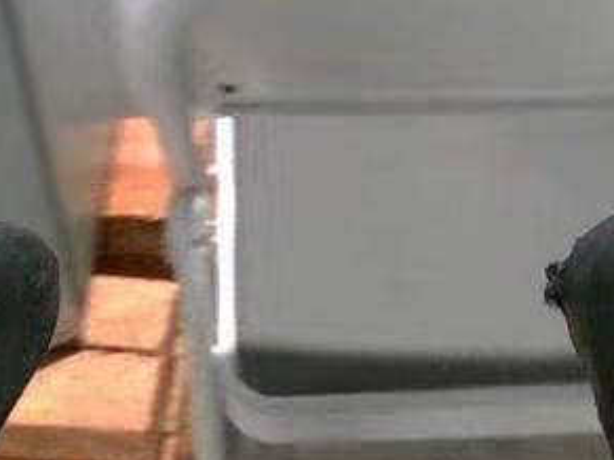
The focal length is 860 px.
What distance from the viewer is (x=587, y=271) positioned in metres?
0.101

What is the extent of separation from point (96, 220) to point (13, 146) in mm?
163

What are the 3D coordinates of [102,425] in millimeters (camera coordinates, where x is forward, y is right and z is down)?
(741, -179, 170)

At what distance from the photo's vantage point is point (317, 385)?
0.526m

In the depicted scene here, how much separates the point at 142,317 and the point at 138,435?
4.44 inches

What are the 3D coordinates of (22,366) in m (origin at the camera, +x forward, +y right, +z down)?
(0.094, -0.032, 0.015)

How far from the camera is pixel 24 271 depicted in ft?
0.305

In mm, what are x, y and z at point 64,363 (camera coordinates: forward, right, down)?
(780, -224, 123)

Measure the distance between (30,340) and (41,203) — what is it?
592mm

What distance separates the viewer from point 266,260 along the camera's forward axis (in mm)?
574

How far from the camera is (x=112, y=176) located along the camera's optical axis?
32.77 inches

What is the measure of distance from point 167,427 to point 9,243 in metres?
0.681

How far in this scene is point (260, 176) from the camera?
635 millimetres

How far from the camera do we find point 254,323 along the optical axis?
21.22 inches

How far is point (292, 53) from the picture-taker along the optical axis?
0.357m

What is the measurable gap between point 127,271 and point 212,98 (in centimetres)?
47.2

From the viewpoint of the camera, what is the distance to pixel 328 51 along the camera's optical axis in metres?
0.356
